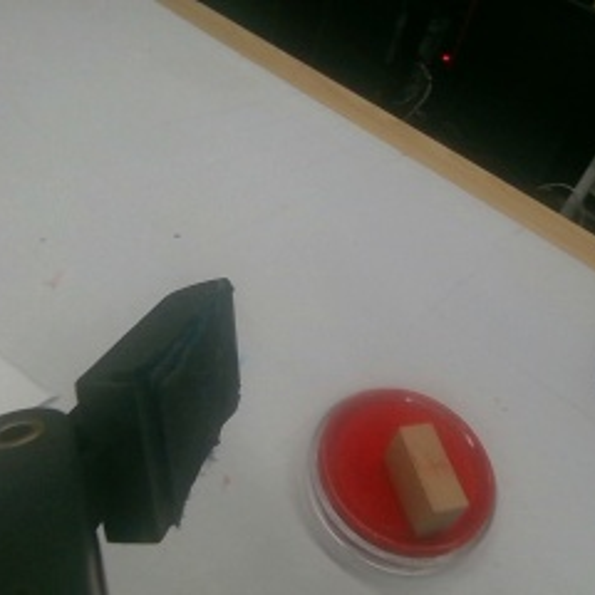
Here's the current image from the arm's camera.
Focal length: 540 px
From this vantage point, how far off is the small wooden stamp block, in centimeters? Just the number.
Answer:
19.3
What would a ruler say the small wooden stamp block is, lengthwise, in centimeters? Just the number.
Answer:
4.0
